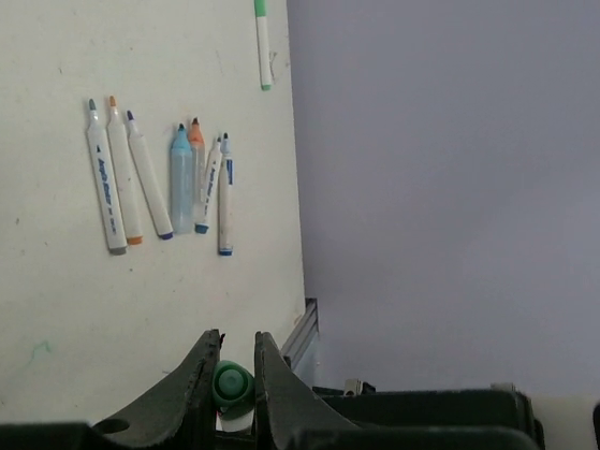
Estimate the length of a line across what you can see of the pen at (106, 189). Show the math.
Physical size ≈ 10.9 cm
Edges: (90, 100), (119, 253)
Apparent size = √((119 - 90)² + (253 - 100)²) = 156 px
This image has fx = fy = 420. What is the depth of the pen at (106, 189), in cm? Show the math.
Distance = focal length · physical size / apparent size = 420 · 10.9 / 156 = 29.3 cm
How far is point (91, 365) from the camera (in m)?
0.304
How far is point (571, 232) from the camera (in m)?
0.660
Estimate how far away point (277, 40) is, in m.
0.630
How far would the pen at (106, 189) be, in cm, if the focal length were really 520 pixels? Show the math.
Distance = focal length · physical size / apparent size = 520 · 10.9 / 156 = 36.3 cm
